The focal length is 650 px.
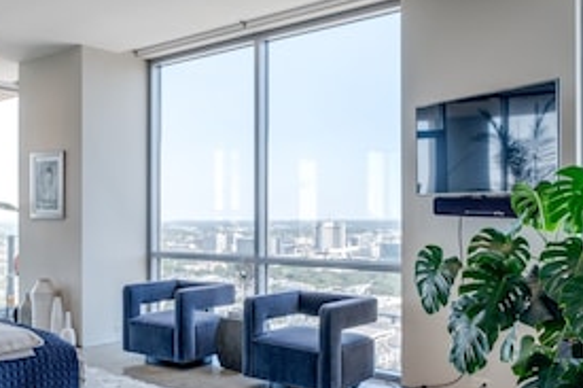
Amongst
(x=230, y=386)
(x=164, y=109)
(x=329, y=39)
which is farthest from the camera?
(x=164, y=109)

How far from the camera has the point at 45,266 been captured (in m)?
6.10

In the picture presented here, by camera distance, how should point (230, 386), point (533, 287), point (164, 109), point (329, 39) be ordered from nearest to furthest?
point (533, 287), point (230, 386), point (329, 39), point (164, 109)

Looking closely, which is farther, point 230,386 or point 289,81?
point 289,81

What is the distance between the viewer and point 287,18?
5.42 metres

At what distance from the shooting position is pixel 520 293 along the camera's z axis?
9.64ft

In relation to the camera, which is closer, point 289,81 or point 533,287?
point 533,287

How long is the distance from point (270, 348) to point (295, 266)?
1157 millimetres

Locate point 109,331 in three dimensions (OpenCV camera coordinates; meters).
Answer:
(-1.76, 1.33, 6.00)

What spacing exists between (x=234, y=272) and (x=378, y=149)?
5.74ft

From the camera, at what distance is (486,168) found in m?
4.24

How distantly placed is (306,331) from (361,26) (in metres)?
2.40

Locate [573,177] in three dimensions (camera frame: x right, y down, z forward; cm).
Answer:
(117, -7, 292)

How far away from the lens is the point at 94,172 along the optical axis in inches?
234

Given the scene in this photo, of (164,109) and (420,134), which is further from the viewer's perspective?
(164,109)

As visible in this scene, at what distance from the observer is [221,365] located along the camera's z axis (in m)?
5.06

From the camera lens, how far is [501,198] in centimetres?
408

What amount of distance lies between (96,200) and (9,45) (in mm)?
1657

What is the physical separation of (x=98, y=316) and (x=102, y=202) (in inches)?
42.8

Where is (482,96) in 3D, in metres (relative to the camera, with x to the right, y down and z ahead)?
(1.17, -0.60, 4.29)

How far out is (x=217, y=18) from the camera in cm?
538

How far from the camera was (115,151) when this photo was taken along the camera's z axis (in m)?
6.12

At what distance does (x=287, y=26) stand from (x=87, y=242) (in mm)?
2633
